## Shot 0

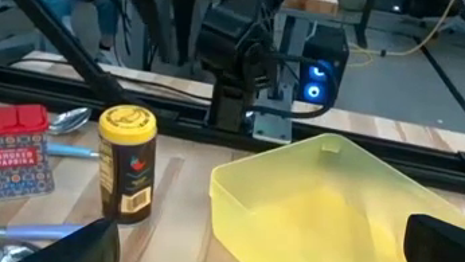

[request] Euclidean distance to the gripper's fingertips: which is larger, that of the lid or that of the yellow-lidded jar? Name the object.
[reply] lid
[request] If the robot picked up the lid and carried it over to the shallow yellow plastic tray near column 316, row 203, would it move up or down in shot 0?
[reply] down
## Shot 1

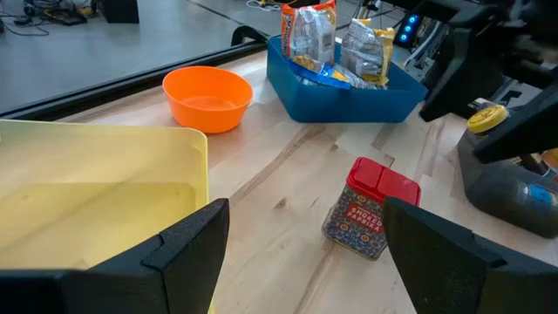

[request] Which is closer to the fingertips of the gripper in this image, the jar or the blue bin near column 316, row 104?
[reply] jar
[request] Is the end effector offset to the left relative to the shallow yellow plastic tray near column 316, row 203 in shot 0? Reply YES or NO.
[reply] YES.
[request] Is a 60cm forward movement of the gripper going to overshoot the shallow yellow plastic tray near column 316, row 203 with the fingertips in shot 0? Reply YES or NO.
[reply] YES.
